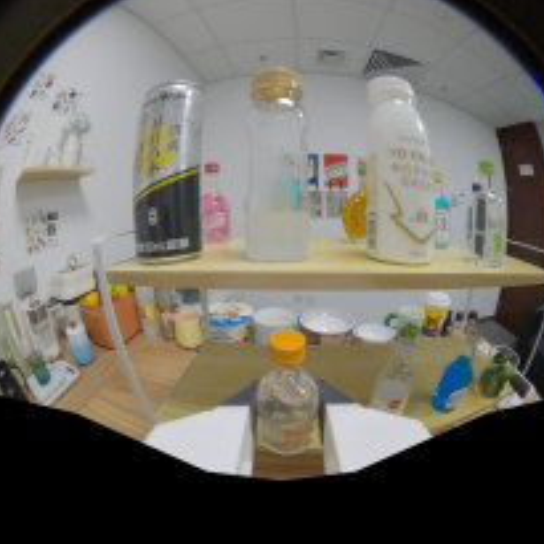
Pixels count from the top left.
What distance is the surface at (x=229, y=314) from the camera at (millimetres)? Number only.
602
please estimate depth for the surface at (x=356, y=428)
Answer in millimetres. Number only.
67
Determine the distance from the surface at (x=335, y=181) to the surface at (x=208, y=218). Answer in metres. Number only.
1.788
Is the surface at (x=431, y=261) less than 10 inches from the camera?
yep
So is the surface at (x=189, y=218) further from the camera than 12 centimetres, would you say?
yep
